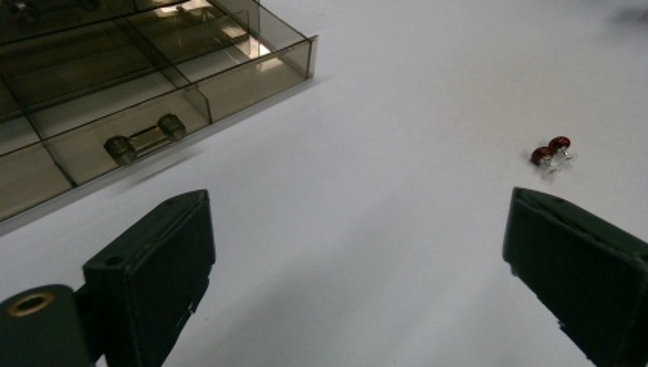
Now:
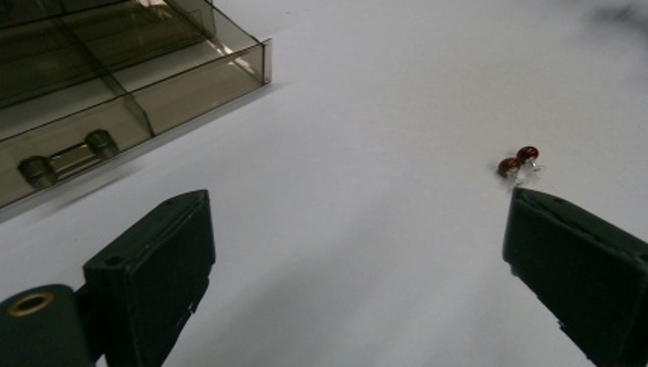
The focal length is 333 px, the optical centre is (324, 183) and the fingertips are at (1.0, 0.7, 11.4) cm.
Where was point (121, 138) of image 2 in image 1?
[187, 122]
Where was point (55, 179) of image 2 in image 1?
[134, 157]
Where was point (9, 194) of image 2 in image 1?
[98, 169]
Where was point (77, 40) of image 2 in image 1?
[142, 37]
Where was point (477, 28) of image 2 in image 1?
[504, 26]
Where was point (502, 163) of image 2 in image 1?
[535, 151]
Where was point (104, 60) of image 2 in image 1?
[167, 54]
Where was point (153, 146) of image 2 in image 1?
[213, 131]
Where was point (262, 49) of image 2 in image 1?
[309, 45]
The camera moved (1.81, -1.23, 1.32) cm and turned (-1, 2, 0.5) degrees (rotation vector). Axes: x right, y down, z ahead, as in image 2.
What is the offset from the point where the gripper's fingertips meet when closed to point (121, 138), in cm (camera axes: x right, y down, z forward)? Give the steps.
Same point in image 1: (187, 122)
Lens distortion: small
With the camera's turn undone = (187, 122) rotated by (1, -2, -0.5) degrees = (172, 116)
Disparity in x = 172 - 121 = 51 px
Pixels from centre = 172 - 324 = -152 px
Depth = (focal length * move right - pixels from centre * move ahead) / disparity = (333 * 1.81 - (-152) * 1.32) / 51 = (602.73 - (-200.64)) / 51 = 803.37 / 51 = 15.8 cm
Right of the camera = (x - centre x) * depth / focal length = (121 - 324) * 15.8 / 333 = -9.6 cm
Down from the camera = (y - centre y) * depth / focal length = (138 - 183) * 15.8 / 333 = -2.1 cm
From the fingertips = (right, down, depth) - fingertips = (-9.6, -2.1, 15.8) - (1.0, 0.7, 11.4) = (-10.6, -2.8, 4.4) cm
Between the fingers? no
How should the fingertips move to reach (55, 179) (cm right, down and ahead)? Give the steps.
Same point in image 1: (134, 157)
Lens distortion: small
With the camera's turn undone = (134, 157) rotated by (1, -2, -0.5) degrees = (118, 152)
Disparity in x = 118 - 55 = 63 px
Pixels from centre = 118 - 324 = -206 px
Depth = (focal length * move right - pixels from centre * move ahead) / disparity = (333 * 1.81 - (-206) * 1.32) / 63 = (602.73 - (-271.92)) / 63 = 874.65 / 63 = 13.9 cm
Right of the camera = (x - centre x) * depth / focal length = (55 - 324) * 13.9 / 333 = -11.2 cm
Down from the camera = (y - centre y) * depth / focal length = (179 - 183) * 13.9 / 333 = -0.2 cm
From the fingertips = (right, down, depth) - fingertips = (-11.2, -0.2, 13.9) - (1.0, 0.7, 11.4) = (-12.2, -0.9, 2.5) cm
Between the fingers? no
